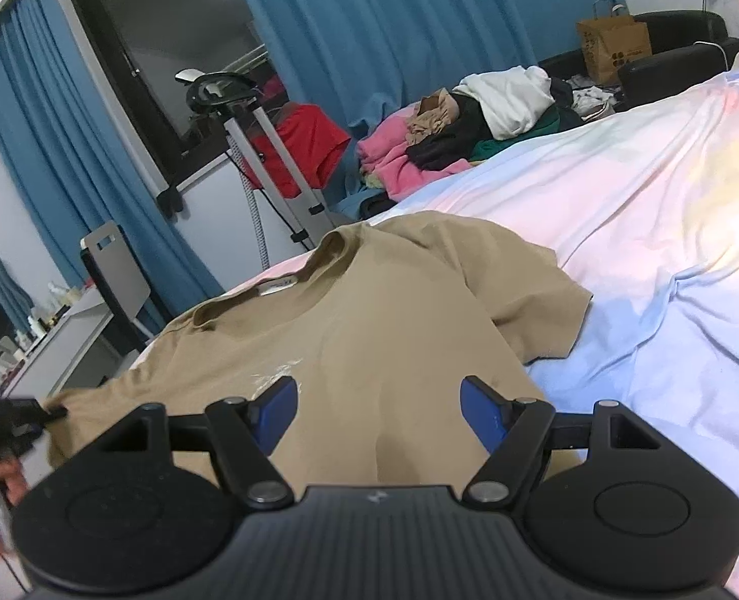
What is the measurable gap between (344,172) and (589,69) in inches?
42.38

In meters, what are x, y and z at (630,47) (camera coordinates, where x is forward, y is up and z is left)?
(0.903, 0.931, -0.954)

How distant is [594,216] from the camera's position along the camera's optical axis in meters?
0.303

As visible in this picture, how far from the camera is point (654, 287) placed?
22.3 cm

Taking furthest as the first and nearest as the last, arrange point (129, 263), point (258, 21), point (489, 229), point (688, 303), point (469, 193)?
point (129, 263) > point (258, 21) > point (469, 193) > point (489, 229) > point (688, 303)

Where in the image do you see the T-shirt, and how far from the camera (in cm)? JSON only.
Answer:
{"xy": [363, 334], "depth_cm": 30.3}

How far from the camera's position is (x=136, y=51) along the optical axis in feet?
4.009

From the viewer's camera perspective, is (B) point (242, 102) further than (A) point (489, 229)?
Yes

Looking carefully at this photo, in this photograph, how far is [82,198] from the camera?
1.323m

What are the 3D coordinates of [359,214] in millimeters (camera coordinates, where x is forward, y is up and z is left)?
(1231, 281, 33)

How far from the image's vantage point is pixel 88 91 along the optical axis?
1.085m

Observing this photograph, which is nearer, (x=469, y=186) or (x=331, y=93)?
(x=469, y=186)

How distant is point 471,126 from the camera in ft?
3.113

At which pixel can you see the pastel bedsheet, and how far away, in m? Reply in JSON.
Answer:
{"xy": [652, 233], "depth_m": 0.259}

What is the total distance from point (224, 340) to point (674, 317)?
0.455 meters

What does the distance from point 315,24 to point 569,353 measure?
1388mm

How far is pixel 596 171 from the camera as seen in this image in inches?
13.40

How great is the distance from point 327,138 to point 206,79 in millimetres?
412

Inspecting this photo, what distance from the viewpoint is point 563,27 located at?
110.1 cm
